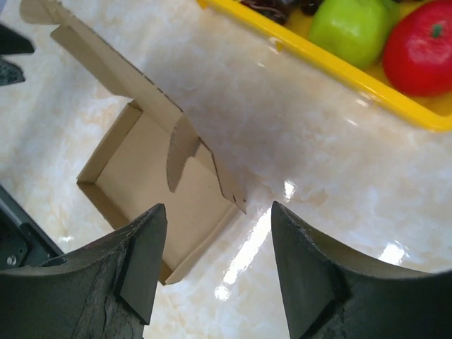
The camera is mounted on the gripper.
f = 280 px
Q: Would a gripper nudging the yellow tray at (431, 113) straight to the image's closest side edge push it right or left?
A: right
Q: Which sideways error, left or right from the camera's view, does the green apple at (352, 28) have when the gripper is the reference?
A: right
Q: From the camera's view, if the gripper moved a little rightward, would the space between it and the green apple at (352, 28) get smaller or larger?
A: smaller
